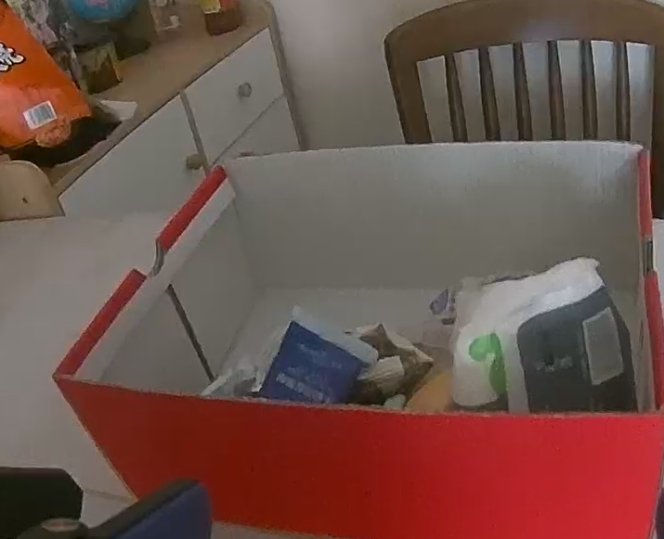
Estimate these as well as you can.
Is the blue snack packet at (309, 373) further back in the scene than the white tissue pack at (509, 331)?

yes

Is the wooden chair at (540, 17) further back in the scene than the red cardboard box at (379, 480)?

yes

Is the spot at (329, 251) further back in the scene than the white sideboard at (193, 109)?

no

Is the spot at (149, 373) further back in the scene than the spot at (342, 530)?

yes

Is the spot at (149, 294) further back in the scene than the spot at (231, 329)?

no

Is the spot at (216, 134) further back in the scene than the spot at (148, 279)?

yes

